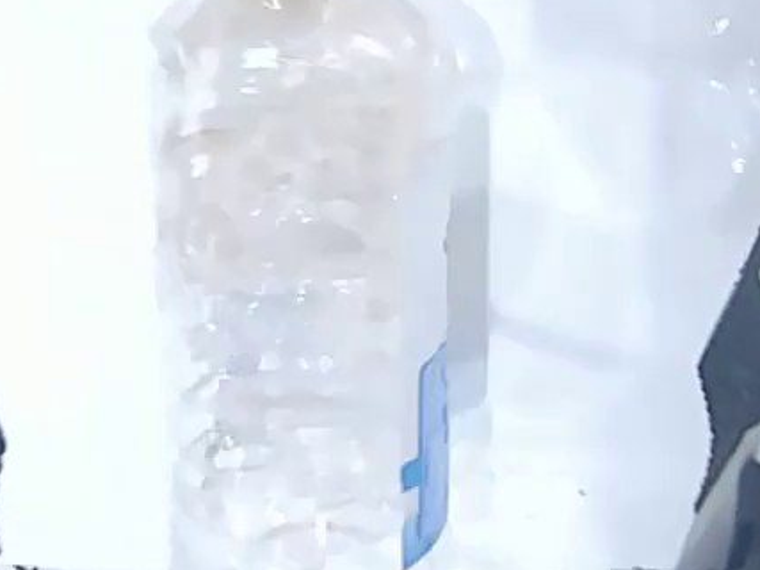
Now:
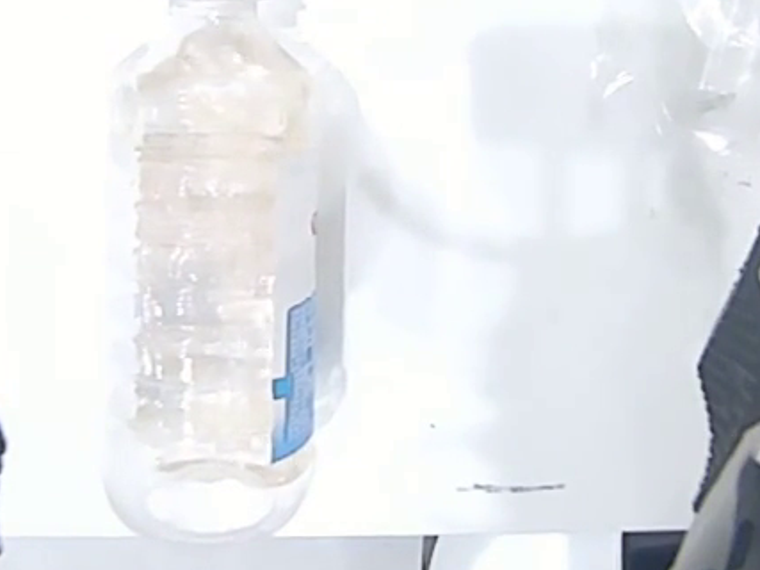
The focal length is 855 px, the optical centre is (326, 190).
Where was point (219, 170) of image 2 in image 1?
[306, 152]
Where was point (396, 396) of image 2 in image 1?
[541, 424]
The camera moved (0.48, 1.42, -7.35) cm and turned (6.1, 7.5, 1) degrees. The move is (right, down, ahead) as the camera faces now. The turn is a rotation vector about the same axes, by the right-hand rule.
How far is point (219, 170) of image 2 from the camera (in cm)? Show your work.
In image 1: (306, 152)
Lens distortion: small
With the camera's turn undone = (306, 152) rotated by (-6.1, -7.5, -1) degrees = (193, 245)
Shift in y = 245 - 170 = 75 px
Pixels from centre = 245 - 190 = 55 px
Depth = (focal length * move down - pixels from centre * move ahead) / shift = (855 * 1.42 - 55 * (-7.35)) / 75 = (1214.1 - (-404.25)) / 75 = 1618.35 / 75 = 21.6 cm
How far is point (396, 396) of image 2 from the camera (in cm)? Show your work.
In image 1: (541, 424)
Lens distortion: small
With the camera's turn undone = (541, 424) rotated by (-6.1, -7.5, -1) degrees = (435, 515)
Shift in y = 515 - 396 = 119 px
Pixels from centre = 515 - 190 = 325 px
Depth = (focal length * move down - pixels from centre * move ahead) / shift = (855 * 1.42 - 325 * (-7.35)) / 119 = (1214.1 - (-2388.75)) / 119 = 3602.85 / 119 = 30.3 cm
